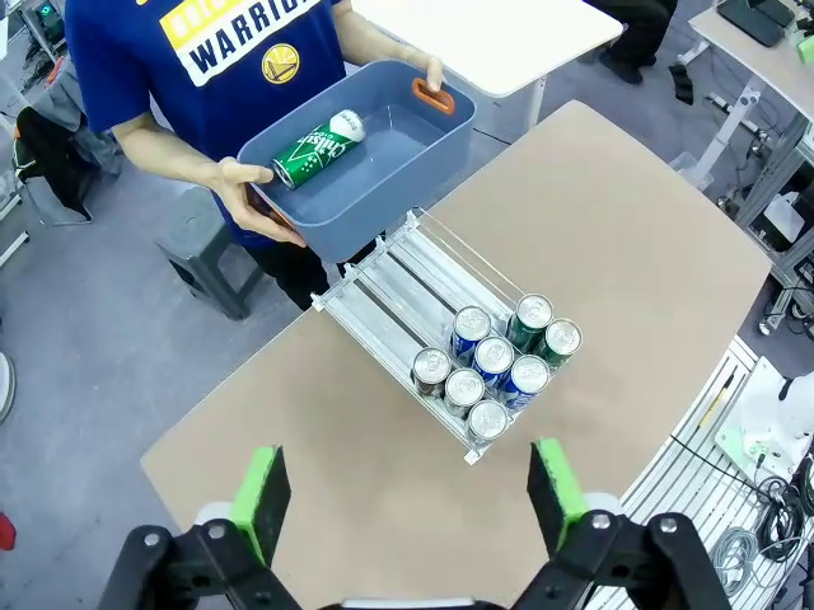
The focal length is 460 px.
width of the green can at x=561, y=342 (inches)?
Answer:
2.4 in
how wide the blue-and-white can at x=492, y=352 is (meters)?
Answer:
0.050 m
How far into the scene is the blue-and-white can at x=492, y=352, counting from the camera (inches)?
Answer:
23.3 in
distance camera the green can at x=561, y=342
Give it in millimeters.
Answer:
592 mm
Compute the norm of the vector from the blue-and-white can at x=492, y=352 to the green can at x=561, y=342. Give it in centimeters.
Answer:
9.6 cm
